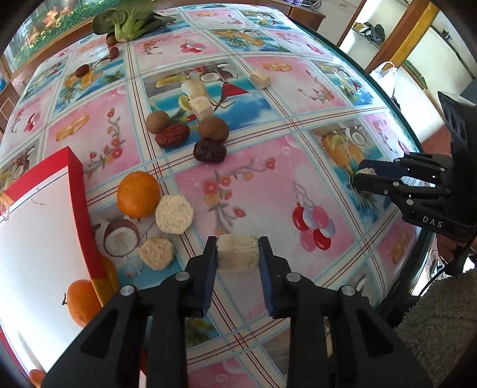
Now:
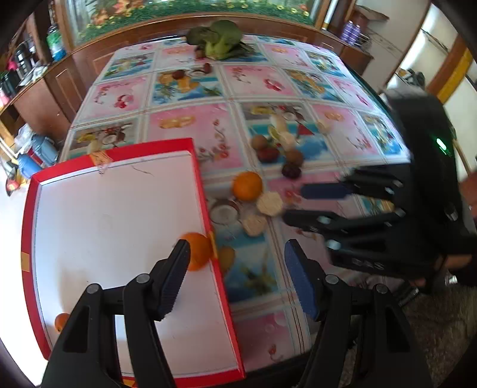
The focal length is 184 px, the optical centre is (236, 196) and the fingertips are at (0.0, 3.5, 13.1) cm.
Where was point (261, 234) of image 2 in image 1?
[172, 262]
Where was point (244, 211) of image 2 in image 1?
[145, 231]
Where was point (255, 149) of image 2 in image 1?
[153, 133]
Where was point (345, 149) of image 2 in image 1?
[297, 104]
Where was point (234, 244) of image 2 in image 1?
[139, 282]
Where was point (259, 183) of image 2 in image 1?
[152, 187]
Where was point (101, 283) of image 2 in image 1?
out of view
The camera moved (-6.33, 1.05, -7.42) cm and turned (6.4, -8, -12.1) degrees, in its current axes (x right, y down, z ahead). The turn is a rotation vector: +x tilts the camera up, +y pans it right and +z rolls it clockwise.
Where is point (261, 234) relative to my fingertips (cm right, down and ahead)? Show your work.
In image 1: (172, 262)
Lens distortion: small
With the camera's turn undone = (172, 262) rotated by (-6.4, 8, 12.1) degrees = (183, 270)
Parallax in x = 183 - 261 = -78 px
Pixels from centre = 183 - 236 = -53 px
Depth = (focal length * move right - pixels from centre * move ahead) / parallax = (184 * (-6.33) - (-53) * (-7.42)) / (-78) = (-1164.72 - 393.26) / (-78) = -1557.98 / (-78) = 20.0 cm
Right of the camera = (x - centre x) * depth / focal length = (261 - 236) * 20.0 / 184 = 2.7 cm
Down from the camera = (y - centre y) * depth / focal length = (234 - 196) * 20.0 / 184 = 4.1 cm
Offset = (right, down, depth) - fingertips = (2.7, 4.1, 20.0) - (0.0, 3.5, 13.1) = (2.7, 0.6, 6.9) cm
Between the fingers? no
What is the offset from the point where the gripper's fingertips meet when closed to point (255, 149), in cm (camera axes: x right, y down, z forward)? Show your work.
In image 1: (153, 133)
Lens distortion: too large to triangulate
Estimated depth ≈ 22.6 cm
Right of the camera ≈ 2.4 cm
Down from the camera ≈ -6.0 cm
Offset = (right, down, depth) - fingertips = (2.4, -6.0, 22.6) - (0.0, 3.5, 13.1) = (2.4, -9.5, 9.5) cm
Between the fingers? no
